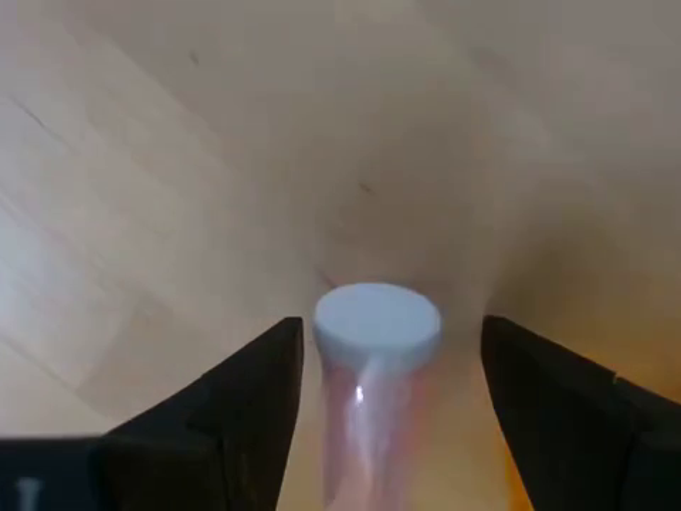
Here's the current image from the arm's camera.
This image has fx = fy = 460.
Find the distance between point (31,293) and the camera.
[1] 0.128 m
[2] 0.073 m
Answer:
1
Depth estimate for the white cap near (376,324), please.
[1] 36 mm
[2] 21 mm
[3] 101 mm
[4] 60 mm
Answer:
3
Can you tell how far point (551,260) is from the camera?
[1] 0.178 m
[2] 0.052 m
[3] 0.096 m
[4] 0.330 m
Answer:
3
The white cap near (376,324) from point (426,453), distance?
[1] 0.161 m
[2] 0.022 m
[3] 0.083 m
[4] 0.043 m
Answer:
4
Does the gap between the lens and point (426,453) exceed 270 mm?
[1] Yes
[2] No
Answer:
2
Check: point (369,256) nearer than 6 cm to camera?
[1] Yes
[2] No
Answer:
2
